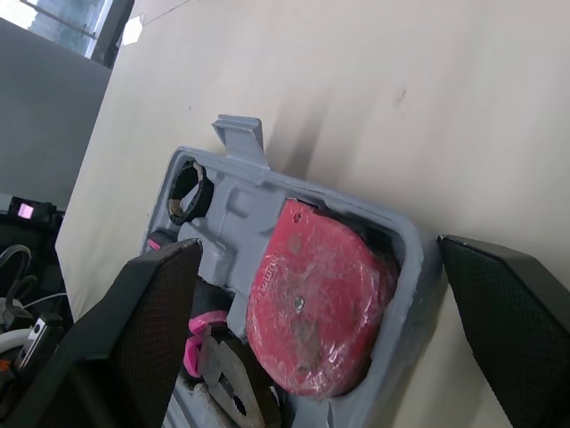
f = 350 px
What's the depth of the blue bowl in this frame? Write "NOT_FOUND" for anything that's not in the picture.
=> NOT_FOUND
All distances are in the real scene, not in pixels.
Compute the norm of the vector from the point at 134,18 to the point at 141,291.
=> Around 27.5 inches
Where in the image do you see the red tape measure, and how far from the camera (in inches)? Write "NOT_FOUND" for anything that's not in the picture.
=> 316,308, 4.3 inches
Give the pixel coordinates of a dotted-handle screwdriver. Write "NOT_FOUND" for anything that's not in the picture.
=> NOT_FOUND
